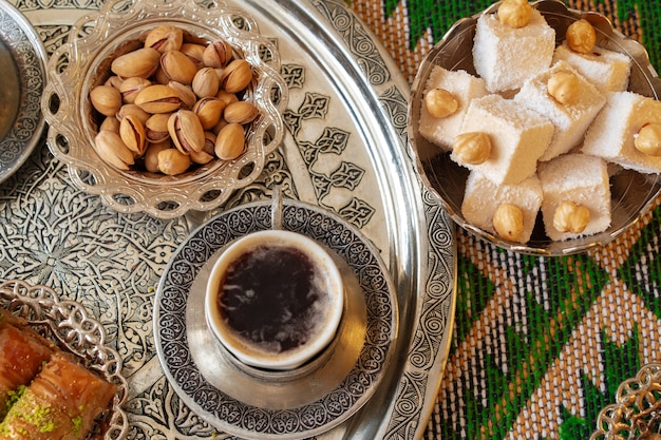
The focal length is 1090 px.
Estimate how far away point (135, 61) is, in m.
0.516
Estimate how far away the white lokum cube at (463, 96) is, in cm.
50.8
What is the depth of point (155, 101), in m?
0.509
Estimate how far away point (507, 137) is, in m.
0.489
